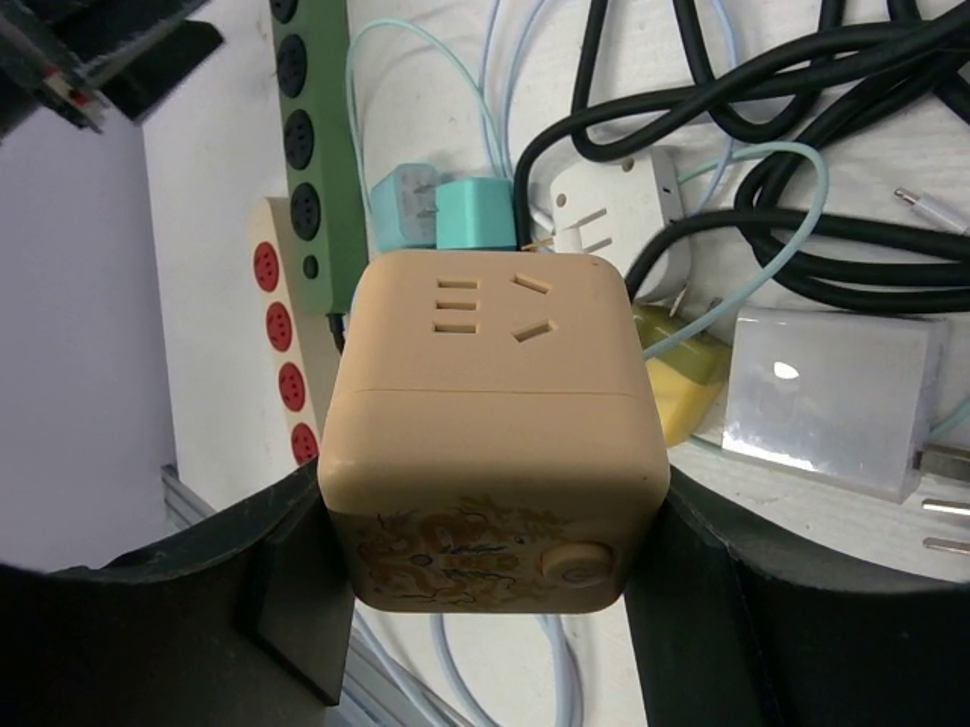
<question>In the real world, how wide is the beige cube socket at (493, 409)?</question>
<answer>Roughly 5.3 centimetres.</answer>
